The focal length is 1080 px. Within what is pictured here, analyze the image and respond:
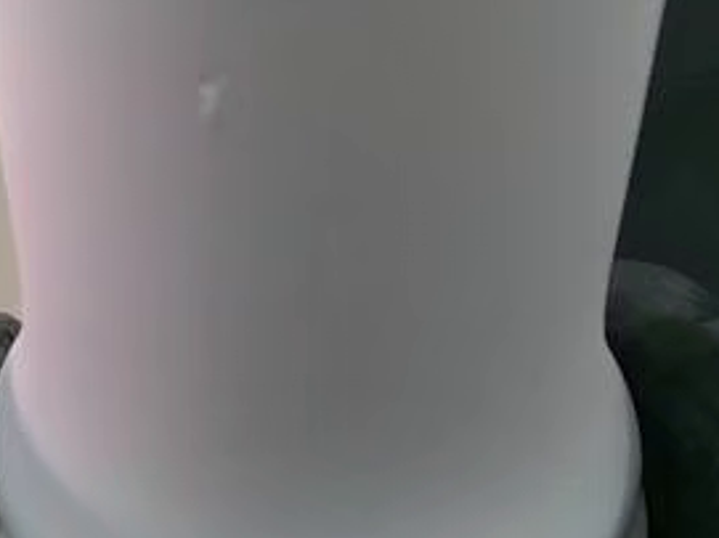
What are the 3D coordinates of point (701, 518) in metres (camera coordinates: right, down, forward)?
(0.020, 0.015, 0.067)

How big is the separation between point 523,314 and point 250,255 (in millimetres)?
16

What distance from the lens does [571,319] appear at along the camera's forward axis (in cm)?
6.5

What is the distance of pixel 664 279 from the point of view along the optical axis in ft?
0.28

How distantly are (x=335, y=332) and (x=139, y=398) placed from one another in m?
0.01

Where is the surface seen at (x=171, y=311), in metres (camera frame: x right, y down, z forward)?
(-0.010, 0.002, 0.055)

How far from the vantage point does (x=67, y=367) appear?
6.0cm

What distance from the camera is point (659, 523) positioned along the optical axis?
0.231ft

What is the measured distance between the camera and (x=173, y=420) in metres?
0.06

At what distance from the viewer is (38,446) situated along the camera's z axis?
2.48 inches

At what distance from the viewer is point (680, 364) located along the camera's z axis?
0.238ft

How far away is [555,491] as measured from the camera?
6.6 centimetres

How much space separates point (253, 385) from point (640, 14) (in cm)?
2.9

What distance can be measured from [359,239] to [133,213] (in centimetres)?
1.2

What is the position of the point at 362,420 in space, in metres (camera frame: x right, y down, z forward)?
(0.000, 0.008, 0.058)

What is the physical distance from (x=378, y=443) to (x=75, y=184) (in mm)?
21

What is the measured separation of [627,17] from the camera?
2.34 inches
